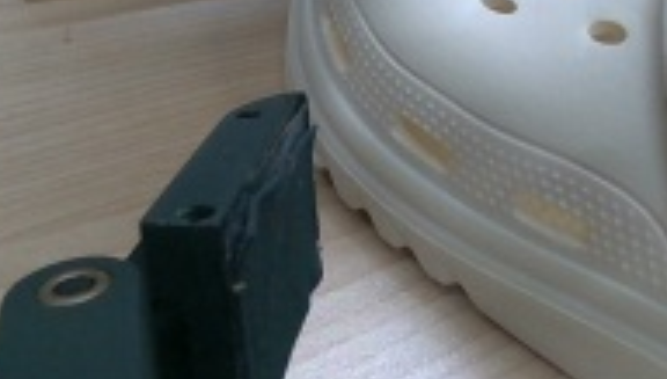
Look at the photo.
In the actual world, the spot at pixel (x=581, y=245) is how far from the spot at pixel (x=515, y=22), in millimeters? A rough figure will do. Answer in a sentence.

It's about 50 mm.

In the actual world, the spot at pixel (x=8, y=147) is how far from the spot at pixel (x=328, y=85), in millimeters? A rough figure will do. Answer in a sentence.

It's about 88 mm.

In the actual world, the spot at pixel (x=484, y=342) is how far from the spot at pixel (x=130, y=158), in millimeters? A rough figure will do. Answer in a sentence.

It's about 107 mm.

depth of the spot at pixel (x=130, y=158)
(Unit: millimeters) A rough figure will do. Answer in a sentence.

The spot at pixel (x=130, y=158) sits about 215 mm away.

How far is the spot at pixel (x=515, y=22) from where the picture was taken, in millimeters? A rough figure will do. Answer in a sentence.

The spot at pixel (x=515, y=22) sits about 160 mm away.

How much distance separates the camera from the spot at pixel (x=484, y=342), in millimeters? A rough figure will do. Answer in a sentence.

The camera is 186 mm from the spot at pixel (x=484, y=342).

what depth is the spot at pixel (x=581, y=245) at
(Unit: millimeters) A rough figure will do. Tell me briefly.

Roughly 151 mm from the viewpoint.

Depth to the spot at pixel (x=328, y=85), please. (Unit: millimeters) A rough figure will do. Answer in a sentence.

It's about 191 mm away.

